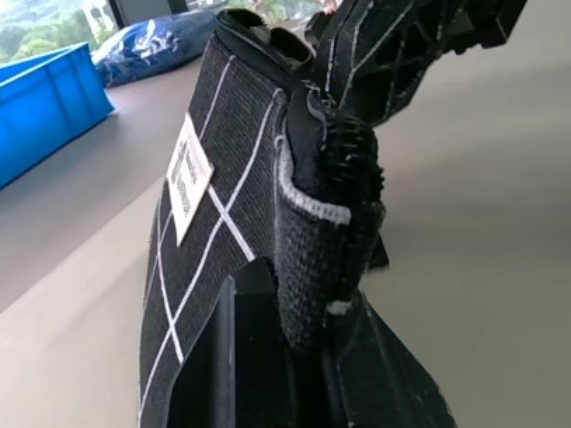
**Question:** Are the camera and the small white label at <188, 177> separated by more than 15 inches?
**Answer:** no

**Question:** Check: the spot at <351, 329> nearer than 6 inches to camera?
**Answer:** yes

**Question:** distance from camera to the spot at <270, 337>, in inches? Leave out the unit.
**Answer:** 2.7

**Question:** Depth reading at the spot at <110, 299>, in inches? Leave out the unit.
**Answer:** 10.0

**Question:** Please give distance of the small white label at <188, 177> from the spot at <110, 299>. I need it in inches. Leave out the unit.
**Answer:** 4.4

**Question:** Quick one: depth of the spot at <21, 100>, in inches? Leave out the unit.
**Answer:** 19.6

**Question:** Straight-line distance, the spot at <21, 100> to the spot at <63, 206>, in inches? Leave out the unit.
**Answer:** 6.4

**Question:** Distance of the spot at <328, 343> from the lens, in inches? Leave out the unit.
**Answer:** 2.7

